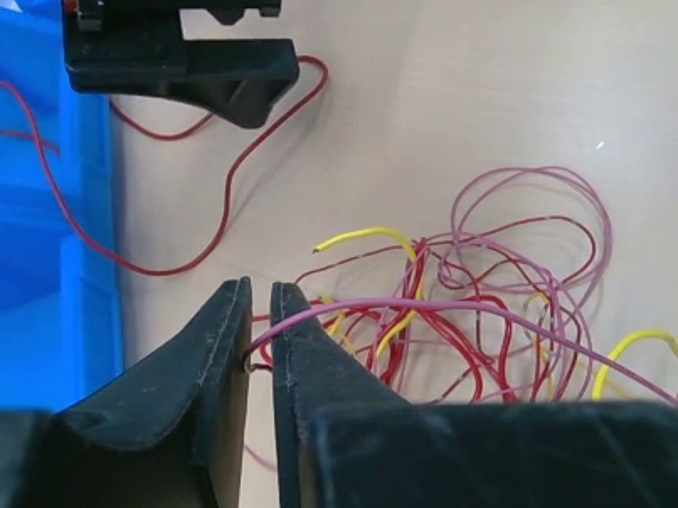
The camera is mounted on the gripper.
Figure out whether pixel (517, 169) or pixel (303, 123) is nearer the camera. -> pixel (517, 169)
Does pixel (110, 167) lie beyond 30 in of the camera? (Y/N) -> N
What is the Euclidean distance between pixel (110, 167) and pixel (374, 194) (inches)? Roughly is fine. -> 7
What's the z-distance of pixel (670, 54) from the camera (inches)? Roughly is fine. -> 13
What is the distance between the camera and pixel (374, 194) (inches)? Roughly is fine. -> 15
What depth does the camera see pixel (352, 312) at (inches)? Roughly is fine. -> 14
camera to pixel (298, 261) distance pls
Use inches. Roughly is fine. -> 15
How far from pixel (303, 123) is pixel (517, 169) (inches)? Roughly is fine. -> 5
